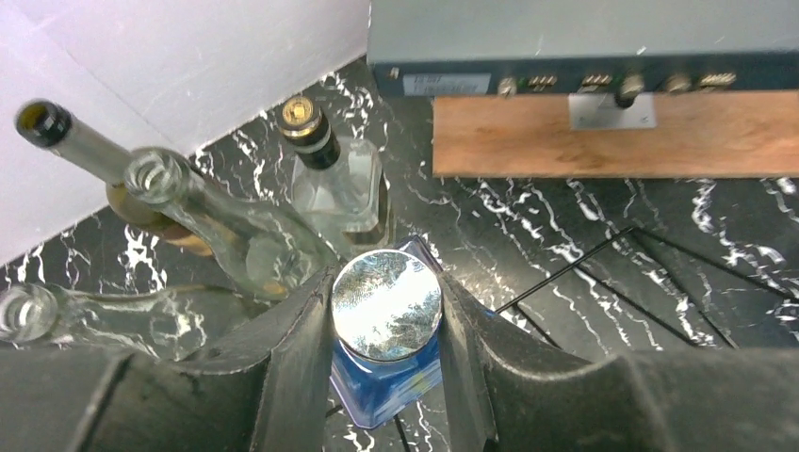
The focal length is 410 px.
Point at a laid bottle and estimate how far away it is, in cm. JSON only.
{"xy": [54, 131], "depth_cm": 24.8}
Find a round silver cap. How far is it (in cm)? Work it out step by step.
Pixel: (386, 289)
Endpoints: (386, 250), (386, 361)
Apparent size = 361 - 250 = 111 px
Physical size: about 3.4 cm
Depth = focal length * physical size / apparent size = 410 * 3.4 / 111 = 12.6 cm
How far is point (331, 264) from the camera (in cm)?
46.0
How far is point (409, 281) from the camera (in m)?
0.126
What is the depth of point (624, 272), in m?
0.461
